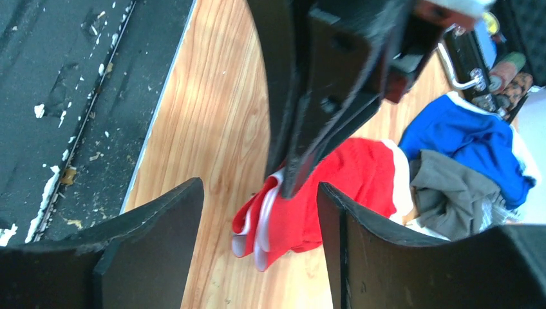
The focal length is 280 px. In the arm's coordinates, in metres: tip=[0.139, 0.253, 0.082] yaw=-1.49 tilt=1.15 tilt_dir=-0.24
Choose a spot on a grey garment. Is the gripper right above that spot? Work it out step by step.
Grey garment: pixel (456, 190)
Going straight down, the gripper lands at: (208, 190)
Gap right in the image ≈ 0.272 m
Gap up in the image ≈ 0.003 m
Image right, in the arm's axes = (cos(yaw), sin(yaw)) = (cos(-1.49), sin(-1.49)) = (0.081, -0.997)
Image up, in the arm's axes = (-sin(yaw), cos(yaw)) = (0.997, 0.081)
Move = gap right * image right + gap up * image up = 0.272 * (0.081, -0.997) + 0.003 * (0.997, 0.081) = (0.025, -0.271) m
Target = tip + move = (0.139, 0.253) + (0.025, -0.271) = (0.164, -0.018) m
Distance to move = sqrt(0.025^2 + (-0.271)^2) = 0.272 m
Lined up (within 0.02 m)? 0.272 >= 0.02, so no
